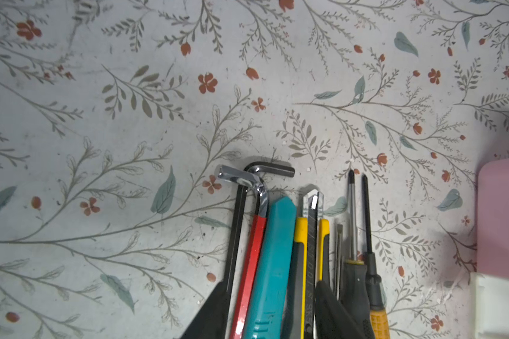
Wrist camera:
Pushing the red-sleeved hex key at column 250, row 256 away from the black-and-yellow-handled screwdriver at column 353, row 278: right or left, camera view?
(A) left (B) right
A
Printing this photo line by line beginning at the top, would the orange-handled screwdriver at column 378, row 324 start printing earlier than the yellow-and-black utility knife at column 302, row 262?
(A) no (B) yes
A
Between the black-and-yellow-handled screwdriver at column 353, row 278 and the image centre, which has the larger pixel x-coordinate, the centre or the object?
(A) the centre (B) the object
B
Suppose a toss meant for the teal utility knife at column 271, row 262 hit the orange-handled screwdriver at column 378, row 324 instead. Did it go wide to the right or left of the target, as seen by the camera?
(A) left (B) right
B
